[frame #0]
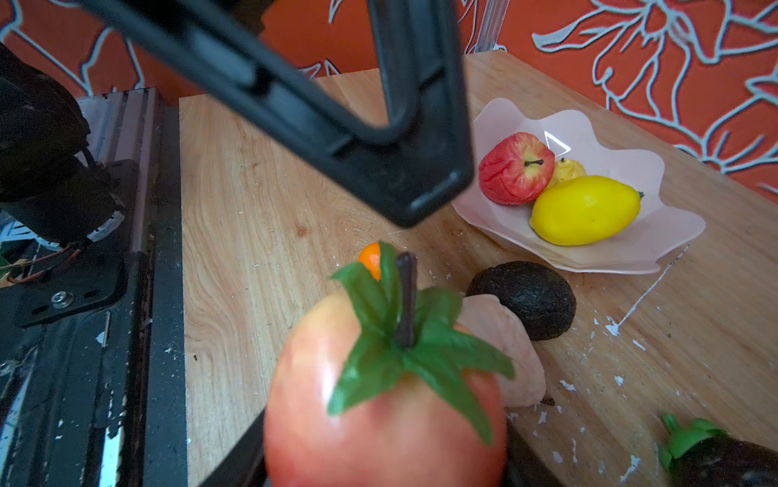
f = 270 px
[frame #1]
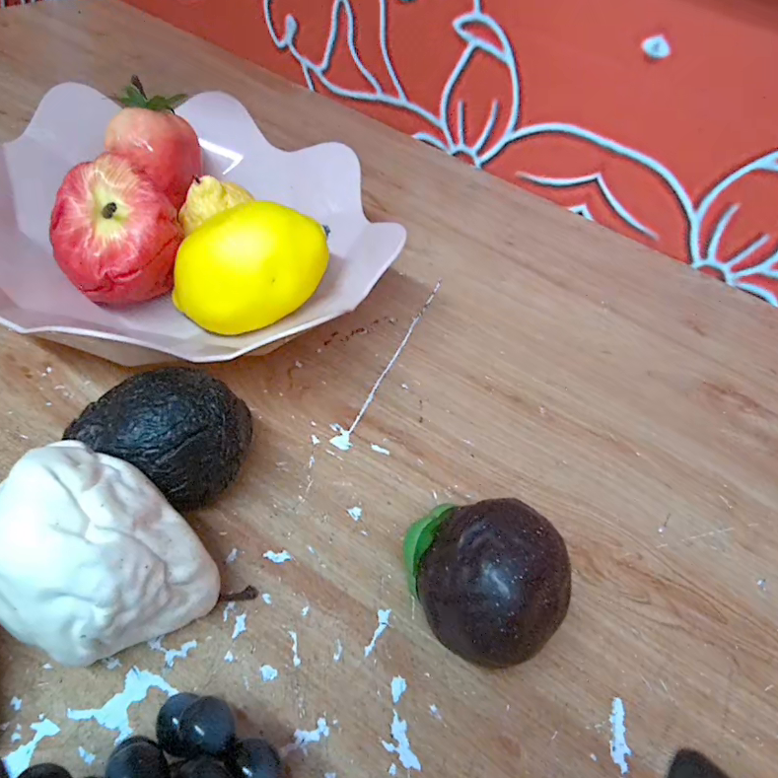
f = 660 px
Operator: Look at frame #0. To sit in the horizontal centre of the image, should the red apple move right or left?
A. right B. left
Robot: B
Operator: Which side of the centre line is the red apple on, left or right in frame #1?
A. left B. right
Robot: A
